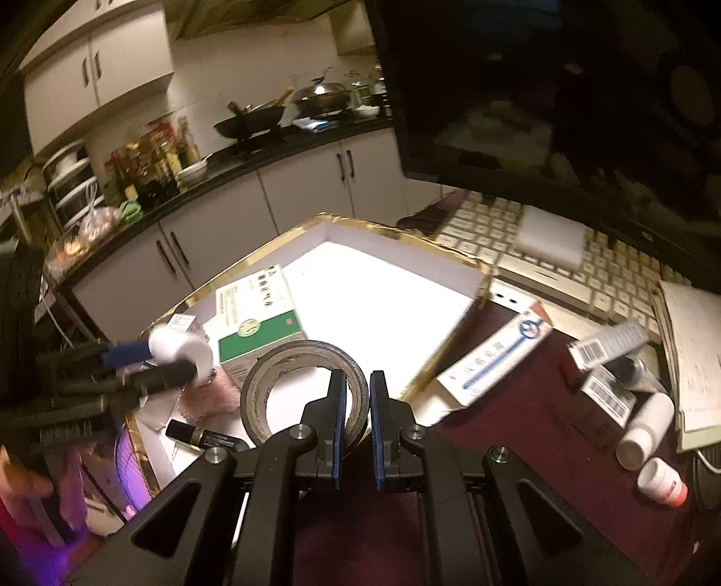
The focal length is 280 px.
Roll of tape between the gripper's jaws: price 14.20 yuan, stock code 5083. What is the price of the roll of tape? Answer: 14.20 yuan
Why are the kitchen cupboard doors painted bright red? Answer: They aren't red; the cupboard doors are a pale whitish colour.
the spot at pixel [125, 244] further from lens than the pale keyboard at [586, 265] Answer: yes
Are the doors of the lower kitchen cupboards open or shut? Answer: Shut
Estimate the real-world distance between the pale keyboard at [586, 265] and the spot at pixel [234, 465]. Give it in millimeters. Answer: 325 millimeters
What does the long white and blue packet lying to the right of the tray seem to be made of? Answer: Thin cardboard
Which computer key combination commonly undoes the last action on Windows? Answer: Ctrl + Z
